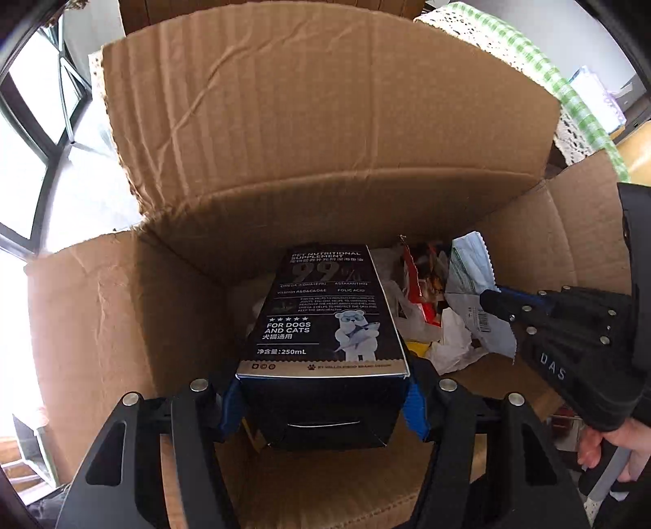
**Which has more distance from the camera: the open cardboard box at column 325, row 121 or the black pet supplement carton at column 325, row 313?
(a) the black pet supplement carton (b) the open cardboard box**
(a) the black pet supplement carton

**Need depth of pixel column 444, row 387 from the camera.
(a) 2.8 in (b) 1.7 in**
(a) 2.8 in

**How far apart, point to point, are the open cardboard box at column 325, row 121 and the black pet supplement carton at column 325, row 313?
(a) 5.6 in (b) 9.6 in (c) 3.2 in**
(c) 3.2 in

